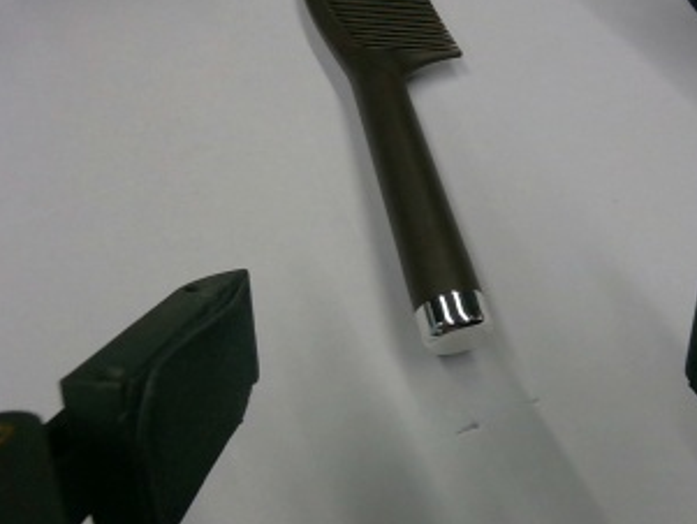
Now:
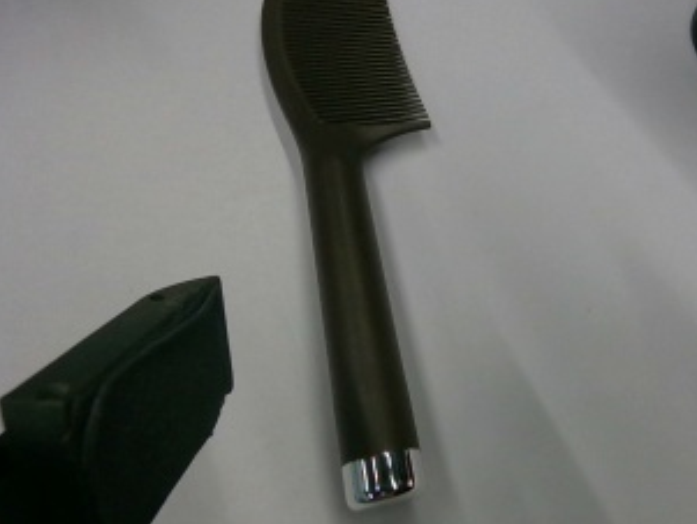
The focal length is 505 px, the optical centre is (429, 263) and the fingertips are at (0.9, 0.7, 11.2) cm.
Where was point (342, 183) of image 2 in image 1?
[391, 93]
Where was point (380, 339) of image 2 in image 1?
[438, 209]
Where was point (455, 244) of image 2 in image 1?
[491, 152]
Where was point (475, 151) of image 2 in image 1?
[502, 78]
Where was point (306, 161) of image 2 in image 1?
[354, 79]
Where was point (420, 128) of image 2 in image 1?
[451, 56]
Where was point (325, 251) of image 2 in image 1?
[381, 146]
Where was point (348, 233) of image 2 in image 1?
[402, 130]
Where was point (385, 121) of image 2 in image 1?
[420, 47]
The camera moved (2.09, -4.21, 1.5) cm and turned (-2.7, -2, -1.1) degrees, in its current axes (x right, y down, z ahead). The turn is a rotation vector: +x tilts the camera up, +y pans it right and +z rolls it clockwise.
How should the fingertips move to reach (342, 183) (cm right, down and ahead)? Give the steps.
In image 1: (391, 93)
Lens distortion: small
Corrected for the turn = (391, 93) rotated by (2.7, 2, 1.1) degrees = (412, 66)
Disparity in y = 66 - 183 = -117 px
Pixels from centre = 66 - 263 = -197 px
Depth = (focal length * move down - pixels from centre * move ahead) / disparity = (505 * (-4.21) - (-197) * 1.5) / (-117) = (-2126.05 - (-295.5)) / (-117) = -1830.55 / (-117) = 15.6 cm
Right of the camera = (x - centre x) * depth / focal length = (342 - 429) * 15.6 / 505 = -2.7 cm
Down from the camera = (y - centre y) * depth / focal length = (183 - 263) * 15.6 / 505 = -2.5 cm
Offset = (right, down, depth) - fingertips = (-2.7, -2.5, 15.6) - (0.9, 0.7, 11.2) = (-3.6, -3.2, 4.4) cm
Between the fingers? no
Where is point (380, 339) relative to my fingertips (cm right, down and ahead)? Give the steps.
In image 1: (438, 209)
Lens distortion: small
Corrected for the turn = (438, 209) rotated by (2.7, 2, 1.1) degrees = (457, 185)
Disparity in y = 185 - 339 = -154 px
Pixels from centre = 185 - 263 = -78 px
Depth = (focal length * move down - pixels from centre * move ahead) / disparity = (505 * (-4.21) - (-78) * 1.5) / (-154) = (-2126.05 - (-117)) / (-154) = -2009.05 / (-154) = 13.0 cm
Right of the camera = (x - centre x) * depth / focal length = (380 - 429) * 13.0 / 505 = -1.3 cm
Down from the camera = (y - centre y) * depth / focal length = (339 - 263) * 13.0 / 505 = 2.0 cm
Offset = (right, down, depth) - fingertips = (-1.3, 2.0, 13.0) - (0.9, 0.7, 11.2) = (-2.2, 1.3, 1.8) cm
Between the fingers? no
